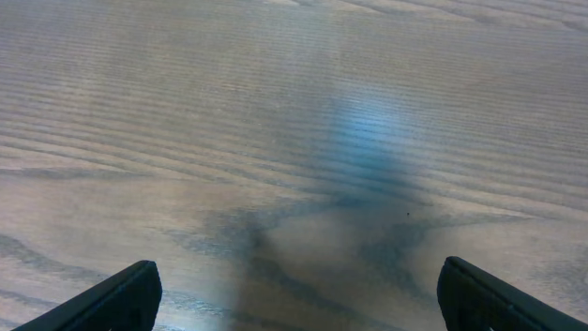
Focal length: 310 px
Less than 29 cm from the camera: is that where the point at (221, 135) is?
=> Yep
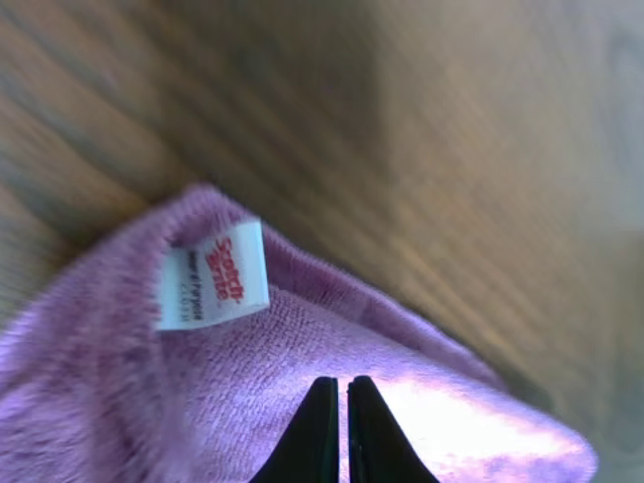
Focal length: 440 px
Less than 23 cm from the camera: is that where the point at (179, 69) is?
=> Yep
